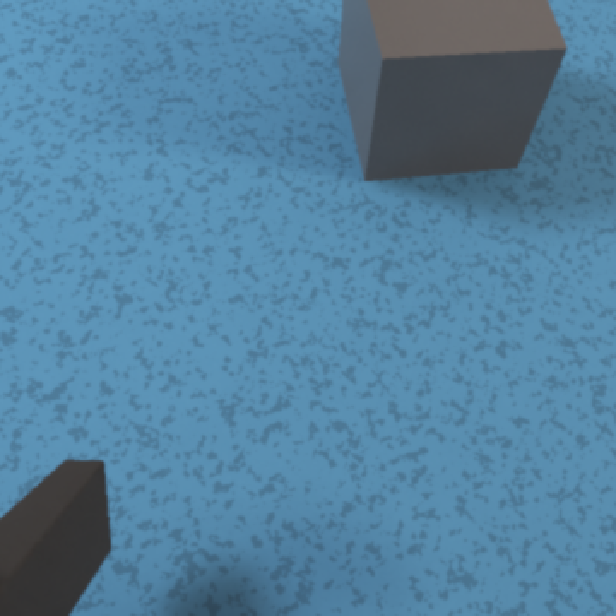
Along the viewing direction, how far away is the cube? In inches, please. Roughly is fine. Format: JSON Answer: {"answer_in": 6}
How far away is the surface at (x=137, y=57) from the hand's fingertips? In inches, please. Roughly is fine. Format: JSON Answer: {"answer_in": 5}
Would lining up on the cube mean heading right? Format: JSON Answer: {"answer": true}
